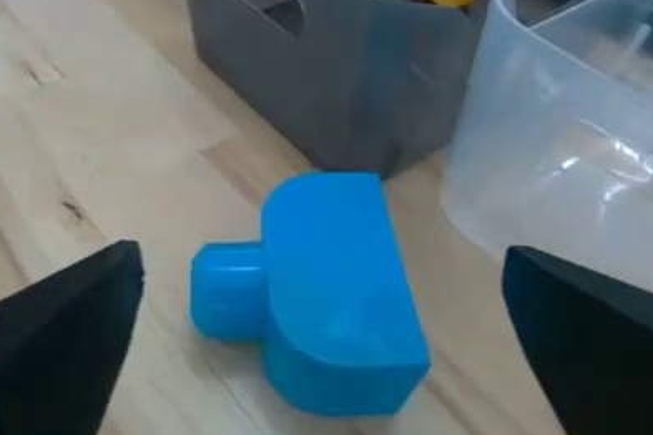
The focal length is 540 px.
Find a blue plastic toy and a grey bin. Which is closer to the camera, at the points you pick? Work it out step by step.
Blue plastic toy: at (304, 289), depth ~ 13.9 cm
Grey bin: at (346, 57), depth ~ 16.8 cm
Depths: 13.9 < 16.8
Answer: blue plastic toy
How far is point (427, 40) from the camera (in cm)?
15.7
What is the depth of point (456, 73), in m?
0.183
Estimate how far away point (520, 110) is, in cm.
15.0
